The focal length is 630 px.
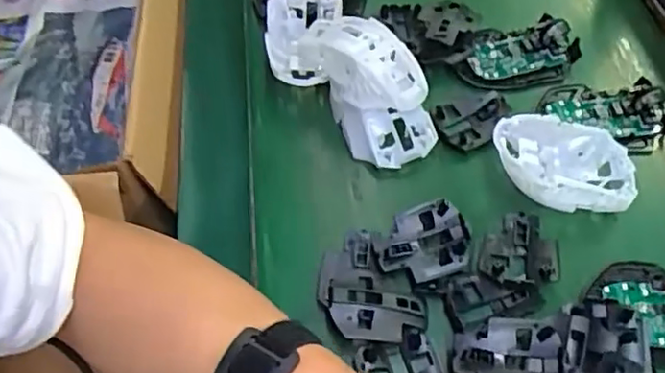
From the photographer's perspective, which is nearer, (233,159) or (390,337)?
(390,337)

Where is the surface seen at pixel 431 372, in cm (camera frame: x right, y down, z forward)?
(6.3, 11.8, 40.2)

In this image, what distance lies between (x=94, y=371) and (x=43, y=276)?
0.072 m

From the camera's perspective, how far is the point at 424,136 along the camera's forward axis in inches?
19.63

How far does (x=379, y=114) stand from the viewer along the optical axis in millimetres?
498

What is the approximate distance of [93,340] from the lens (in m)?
0.374

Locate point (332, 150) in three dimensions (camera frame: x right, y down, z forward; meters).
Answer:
(0.000, -0.030, 0.524)

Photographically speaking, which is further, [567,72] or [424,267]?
[567,72]

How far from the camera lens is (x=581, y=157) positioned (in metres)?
0.494

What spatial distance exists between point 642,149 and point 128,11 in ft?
1.664

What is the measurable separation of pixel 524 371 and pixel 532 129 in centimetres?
18.8

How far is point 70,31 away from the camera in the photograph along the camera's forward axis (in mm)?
653

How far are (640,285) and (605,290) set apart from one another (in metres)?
0.025

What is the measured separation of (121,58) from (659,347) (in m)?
0.505

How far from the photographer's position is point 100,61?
59.8 centimetres

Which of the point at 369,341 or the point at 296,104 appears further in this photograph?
the point at 296,104

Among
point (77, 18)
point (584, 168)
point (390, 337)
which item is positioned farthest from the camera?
point (77, 18)

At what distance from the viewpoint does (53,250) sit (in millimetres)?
348

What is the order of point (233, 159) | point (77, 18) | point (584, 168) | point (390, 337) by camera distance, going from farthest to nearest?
1. point (77, 18)
2. point (233, 159)
3. point (584, 168)
4. point (390, 337)

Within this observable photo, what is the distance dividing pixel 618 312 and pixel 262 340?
0.234 m

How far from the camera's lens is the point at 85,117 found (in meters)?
0.555

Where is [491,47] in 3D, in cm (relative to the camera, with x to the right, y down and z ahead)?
(14.4, -12.6, 56.5)

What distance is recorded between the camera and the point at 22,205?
33.9 cm
